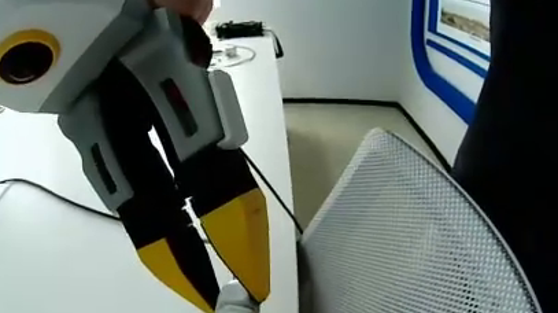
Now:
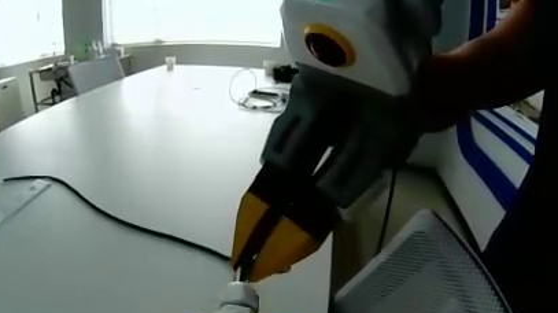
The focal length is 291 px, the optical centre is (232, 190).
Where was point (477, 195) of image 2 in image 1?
[447, 122]
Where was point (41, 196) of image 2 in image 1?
[6, 199]
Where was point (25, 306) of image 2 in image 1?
[6, 311]
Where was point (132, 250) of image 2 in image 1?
[95, 230]
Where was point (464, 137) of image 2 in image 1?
[422, 66]
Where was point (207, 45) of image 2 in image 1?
hidden
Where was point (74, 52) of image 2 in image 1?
hidden
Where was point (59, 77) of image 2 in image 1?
hidden
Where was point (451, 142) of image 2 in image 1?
[412, 73]
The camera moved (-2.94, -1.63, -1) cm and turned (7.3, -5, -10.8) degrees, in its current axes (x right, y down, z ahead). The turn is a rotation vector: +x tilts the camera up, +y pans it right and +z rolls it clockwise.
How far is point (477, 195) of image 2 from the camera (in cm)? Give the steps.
Same point in image 1: (447, 122)
Lens distortion: too large to triangulate
Depth ~ 146.7 cm
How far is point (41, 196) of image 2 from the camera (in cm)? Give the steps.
Same point in image 1: (6, 199)
Lens distortion: too large to triangulate
Depth ~ 50.9 cm
